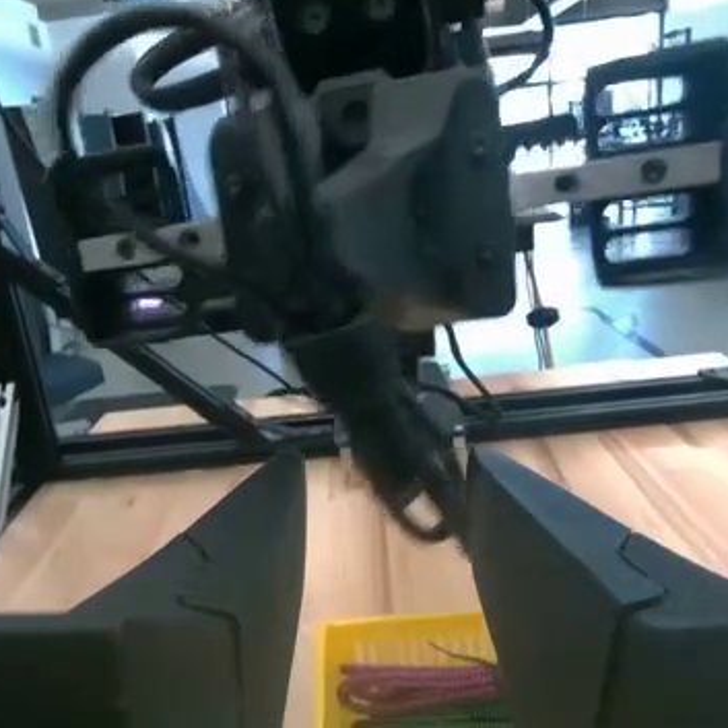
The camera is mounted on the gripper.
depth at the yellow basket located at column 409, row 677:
30.4 centimeters.
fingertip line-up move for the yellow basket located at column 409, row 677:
2.6 centimeters right; 18.7 centimeters down.
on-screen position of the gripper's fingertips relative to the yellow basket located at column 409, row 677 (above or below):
Above.
